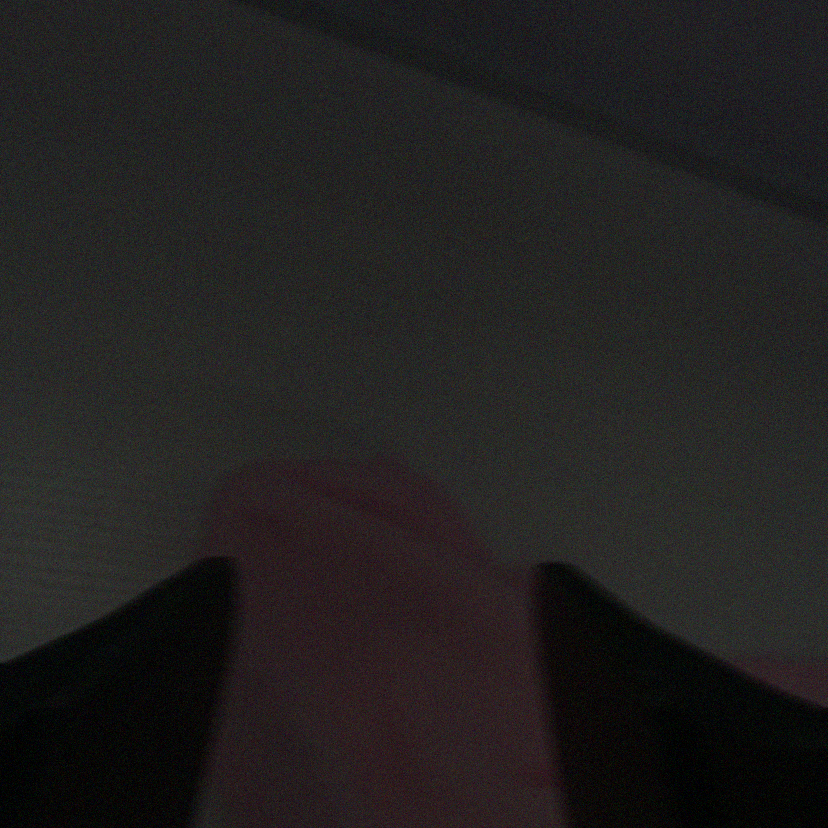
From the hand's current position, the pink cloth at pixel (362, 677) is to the left.
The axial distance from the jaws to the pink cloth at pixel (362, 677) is 4.2 centimeters.
